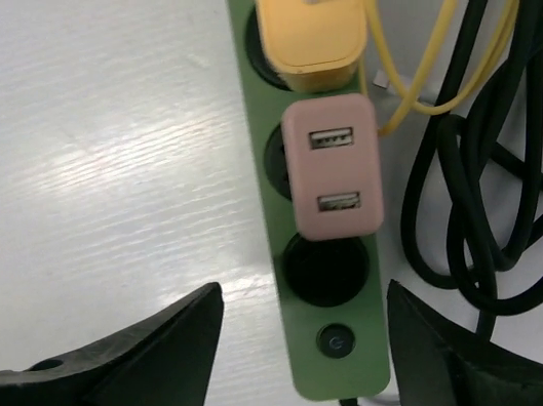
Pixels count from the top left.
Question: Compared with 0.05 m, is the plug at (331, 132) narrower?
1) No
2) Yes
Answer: 2

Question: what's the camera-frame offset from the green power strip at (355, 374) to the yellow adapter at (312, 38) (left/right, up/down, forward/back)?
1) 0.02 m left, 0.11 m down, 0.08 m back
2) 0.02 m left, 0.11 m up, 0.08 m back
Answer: 2

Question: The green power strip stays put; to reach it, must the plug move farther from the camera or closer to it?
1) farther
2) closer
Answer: 1

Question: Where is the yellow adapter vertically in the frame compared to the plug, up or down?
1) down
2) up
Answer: 2

